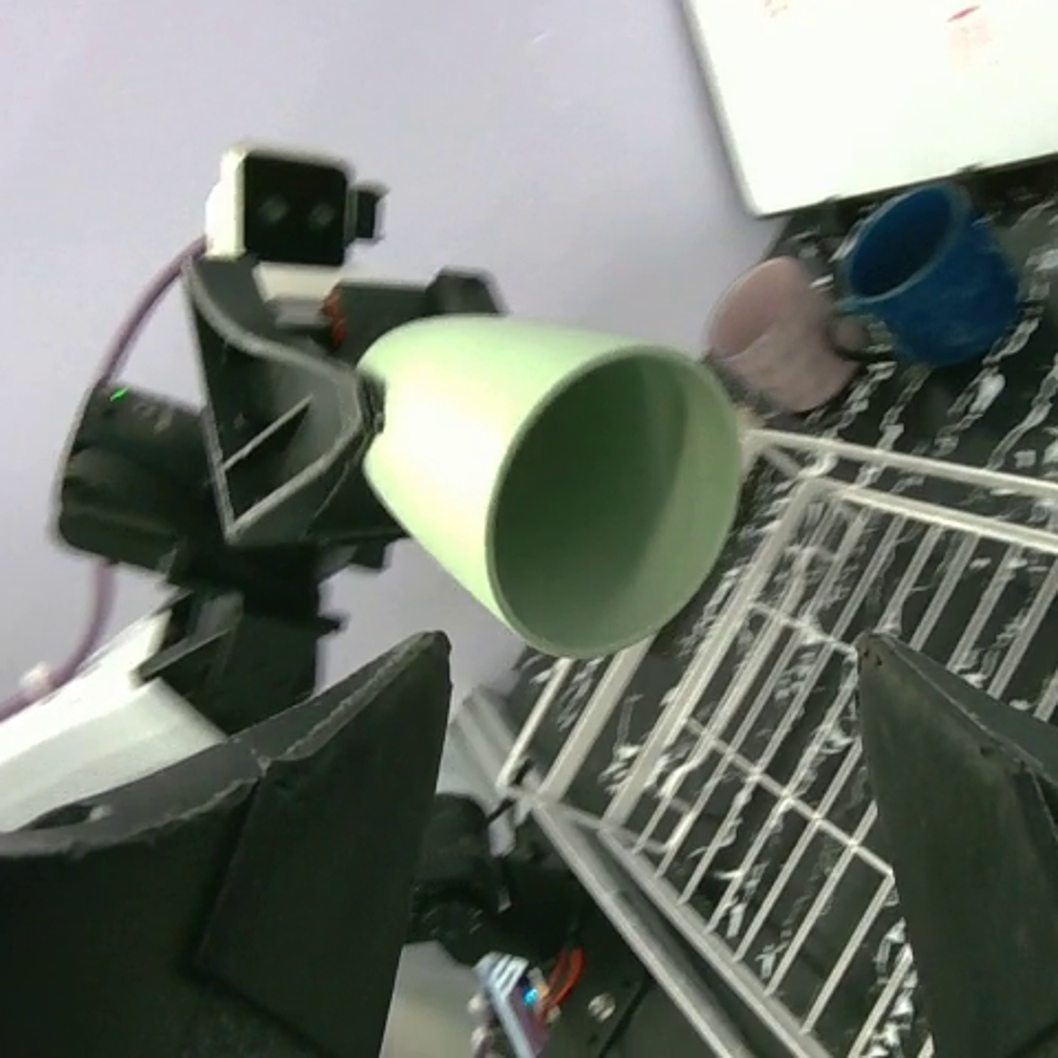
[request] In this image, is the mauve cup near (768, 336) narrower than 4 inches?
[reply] Yes.
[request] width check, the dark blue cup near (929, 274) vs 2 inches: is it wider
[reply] Yes.
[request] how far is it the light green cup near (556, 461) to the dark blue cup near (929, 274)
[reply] 13.9 inches.
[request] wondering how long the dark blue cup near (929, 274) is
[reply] 4.6 inches.
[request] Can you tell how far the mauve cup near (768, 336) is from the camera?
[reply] 23.7 inches.
